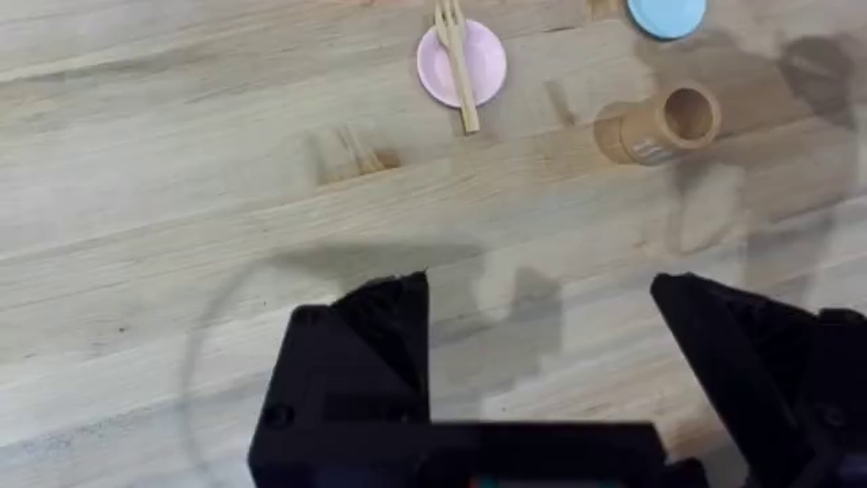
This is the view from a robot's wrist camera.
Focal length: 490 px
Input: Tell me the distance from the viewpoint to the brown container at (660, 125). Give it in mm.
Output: approximately 400 mm
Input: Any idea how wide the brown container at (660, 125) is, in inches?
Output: approximately 2.2 in
